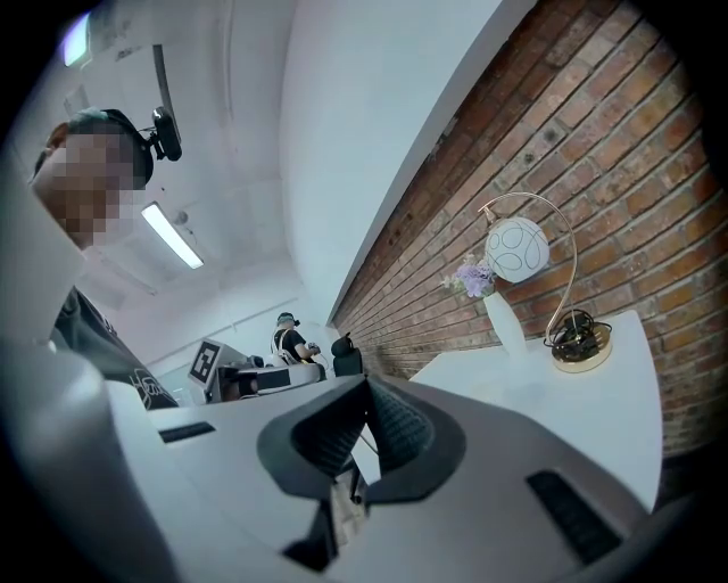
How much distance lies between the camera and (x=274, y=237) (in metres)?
2.75

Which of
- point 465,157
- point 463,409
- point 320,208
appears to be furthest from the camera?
point 320,208

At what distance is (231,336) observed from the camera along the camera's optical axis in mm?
2500

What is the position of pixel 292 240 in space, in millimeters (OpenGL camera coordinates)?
(-1135, 790, -2478)

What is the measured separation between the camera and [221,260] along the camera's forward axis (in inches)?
96.80

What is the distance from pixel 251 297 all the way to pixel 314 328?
1.31 m

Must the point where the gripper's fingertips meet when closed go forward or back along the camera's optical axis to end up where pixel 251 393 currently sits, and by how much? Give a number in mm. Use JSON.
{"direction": "forward", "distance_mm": 62}

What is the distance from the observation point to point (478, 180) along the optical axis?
0.41 meters

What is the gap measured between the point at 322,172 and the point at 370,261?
0.63 m

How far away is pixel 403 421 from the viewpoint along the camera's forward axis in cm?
7.0

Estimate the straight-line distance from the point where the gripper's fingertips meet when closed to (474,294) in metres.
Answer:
0.43

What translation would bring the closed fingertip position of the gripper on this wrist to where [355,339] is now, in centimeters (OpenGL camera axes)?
(-13.6, -57.6, -209.5)

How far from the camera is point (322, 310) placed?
8.120ft

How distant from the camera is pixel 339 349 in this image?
1484mm

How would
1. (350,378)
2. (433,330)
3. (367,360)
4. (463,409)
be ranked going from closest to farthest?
1. (463,409)
2. (350,378)
3. (433,330)
4. (367,360)

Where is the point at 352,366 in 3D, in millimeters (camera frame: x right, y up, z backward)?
(-116, -601, -1325)

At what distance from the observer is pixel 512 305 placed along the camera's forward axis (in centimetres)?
45.5

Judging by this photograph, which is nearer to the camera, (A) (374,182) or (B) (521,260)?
(B) (521,260)

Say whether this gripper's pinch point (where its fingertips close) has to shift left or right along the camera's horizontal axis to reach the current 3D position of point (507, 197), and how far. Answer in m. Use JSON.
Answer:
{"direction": "right", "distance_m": 0.398}

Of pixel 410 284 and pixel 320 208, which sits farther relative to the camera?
pixel 320 208

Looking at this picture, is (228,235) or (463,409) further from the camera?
(228,235)

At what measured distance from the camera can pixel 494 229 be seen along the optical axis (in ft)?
0.96

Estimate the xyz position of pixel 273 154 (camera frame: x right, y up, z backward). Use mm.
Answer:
(-1050, 1558, -1497)

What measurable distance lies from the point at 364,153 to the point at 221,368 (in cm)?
75.8

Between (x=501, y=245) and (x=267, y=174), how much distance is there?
8.003ft

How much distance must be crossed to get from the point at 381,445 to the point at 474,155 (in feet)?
2.15

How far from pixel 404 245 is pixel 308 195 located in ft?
3.02
